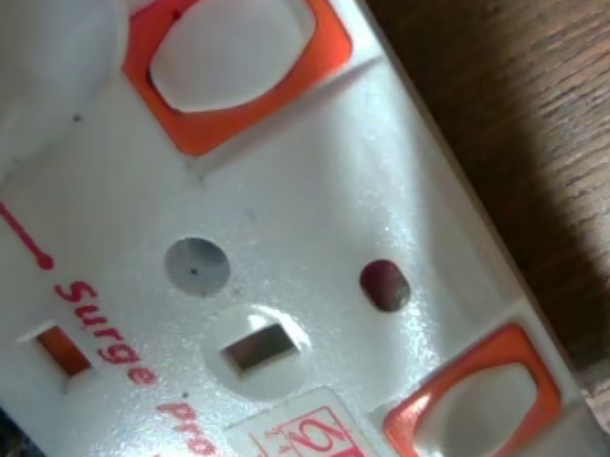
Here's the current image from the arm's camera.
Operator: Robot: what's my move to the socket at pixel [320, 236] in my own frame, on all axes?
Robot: 0.003 m left; 0.035 m up; 0.014 m back
